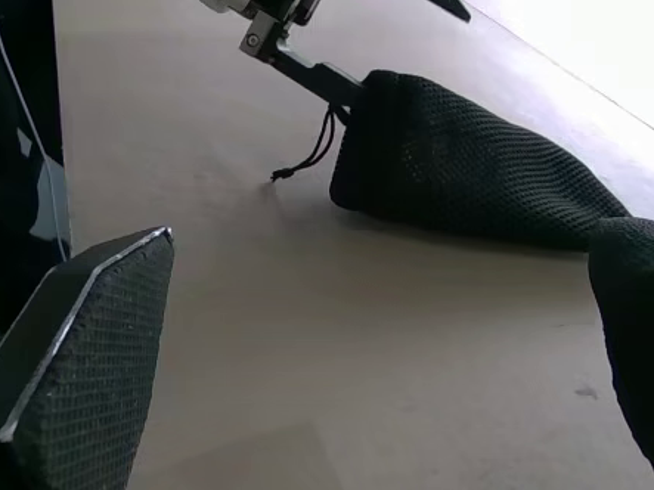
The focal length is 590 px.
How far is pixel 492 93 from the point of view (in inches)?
16.18

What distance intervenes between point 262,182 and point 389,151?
6.9 centimetres

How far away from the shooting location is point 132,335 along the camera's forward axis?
79mm

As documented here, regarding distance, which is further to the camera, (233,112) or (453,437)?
(233,112)

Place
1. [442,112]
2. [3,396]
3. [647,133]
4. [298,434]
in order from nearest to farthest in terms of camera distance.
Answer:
1. [3,396]
2. [298,434]
3. [442,112]
4. [647,133]

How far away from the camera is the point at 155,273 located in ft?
0.296

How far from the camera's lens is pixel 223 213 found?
0.909 ft

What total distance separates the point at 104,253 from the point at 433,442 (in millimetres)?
148

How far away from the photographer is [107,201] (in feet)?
0.904

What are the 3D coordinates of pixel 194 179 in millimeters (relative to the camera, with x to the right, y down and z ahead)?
(-68, -34, 296)

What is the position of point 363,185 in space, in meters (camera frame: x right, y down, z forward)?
(0.018, -0.029, 0.279)

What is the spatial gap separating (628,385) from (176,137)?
0.929 ft

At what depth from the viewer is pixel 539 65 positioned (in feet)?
1.522

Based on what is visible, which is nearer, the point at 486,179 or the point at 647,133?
the point at 486,179

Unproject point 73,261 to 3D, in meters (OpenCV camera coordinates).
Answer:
(-0.034, 0.002, 0.077)

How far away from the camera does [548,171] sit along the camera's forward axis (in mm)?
282

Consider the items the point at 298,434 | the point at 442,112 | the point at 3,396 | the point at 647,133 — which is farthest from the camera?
the point at 647,133

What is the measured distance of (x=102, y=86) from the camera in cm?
36.4

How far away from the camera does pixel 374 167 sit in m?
0.275

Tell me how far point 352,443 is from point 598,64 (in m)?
0.422

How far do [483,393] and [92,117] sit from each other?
261 millimetres

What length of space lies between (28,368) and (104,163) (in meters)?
0.259

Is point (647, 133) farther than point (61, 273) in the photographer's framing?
Yes
